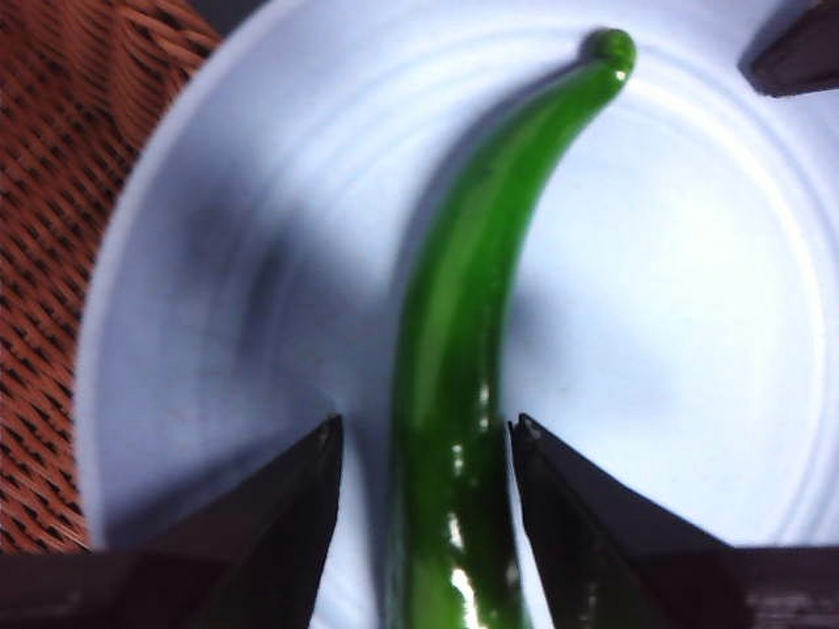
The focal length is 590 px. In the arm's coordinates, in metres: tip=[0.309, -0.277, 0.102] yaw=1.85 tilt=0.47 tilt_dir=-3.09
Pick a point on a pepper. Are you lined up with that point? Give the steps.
Pepper: pixel (452, 566)
Spot straight below the gripper: (429, 435)
Gap right in the image ≈ 0.003 m
Gap up in the image ≈ -0.025 m
Image right, in the arm's axes = (cos(yaw), sin(yaw)) = (cos(1.85), sin(1.85)) = (-0.276, 0.961)
Image up, in the arm's axes = (-sin(yaw), cos(yaw)) = (-0.961, -0.276)
Move = gap right · image right + gap up · image up = 0.003 · (-0.276, 0.961) + (-0.025) · (-0.961, -0.276) = (0.023, 0.010) m
Target = tip + move = (0.309, -0.277) + (0.023, 0.010) = (0.332, -0.267) m
Length of the move = √(0.023² + 0.010²) = 0.025 m
Lined up (within 0.02 m)? 0.025 ≥ 0.02, so no
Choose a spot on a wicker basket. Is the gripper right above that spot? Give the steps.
Wicker basket: pixel (92, 68)
Spot straight below the gripper: (429, 435)
Gap right in the image ≈ -0.099 m
Gap up in the image ≈ 0.111 m
Image right, in the arm's axes = (cos(yaw), sin(yaw)) = (cos(1.85), sin(1.85)) = (-0.276, 0.961)
Image up, in the arm's axes = (-sin(yaw), cos(yaw)) = (-0.961, -0.276)
Move = gap right · image right + gap up · image up = -0.099 · (-0.276, 0.961) + 0.111 · (-0.961, -0.276) = (-0.079, -0.126) m
Target = tip + move = (0.309, -0.277) + (-0.079, -0.126) = (0.230, -0.403) m
Length of the move = √((-0.079)² + (-0.126)²) = 0.149 m
Lined up (within 0.02 m)? 0.149 ≥ 0.02, so no
